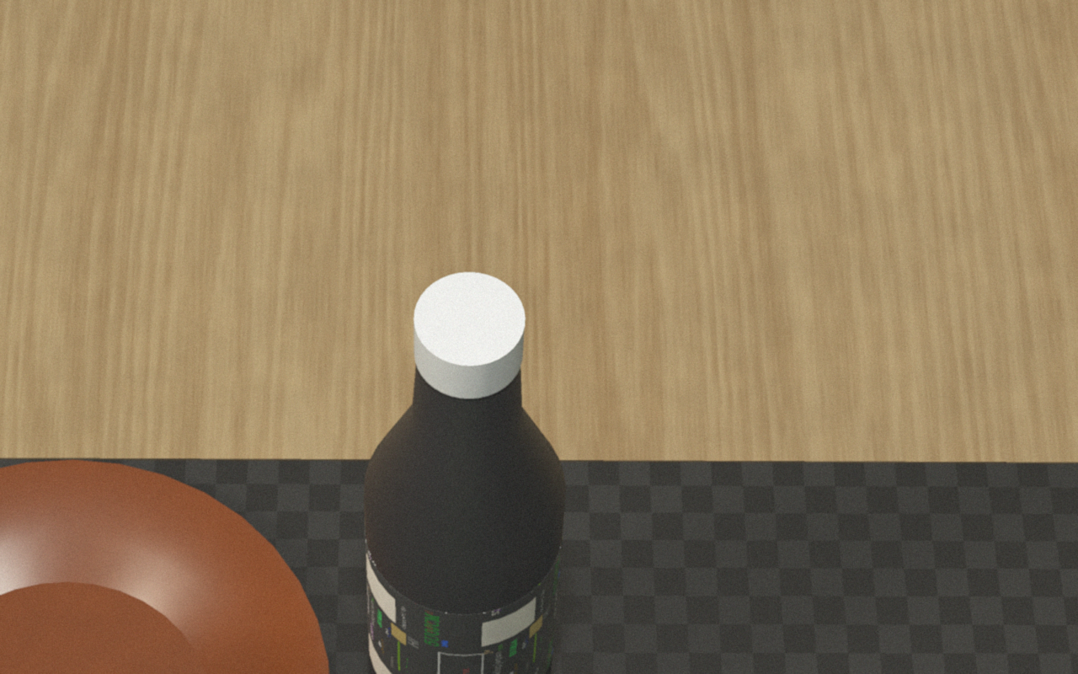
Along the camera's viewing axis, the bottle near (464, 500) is 85 centimetres out.
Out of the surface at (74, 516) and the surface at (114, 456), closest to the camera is the surface at (74, 516).
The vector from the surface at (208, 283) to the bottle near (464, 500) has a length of 132 centimetres.
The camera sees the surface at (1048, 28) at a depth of 230 centimetres.
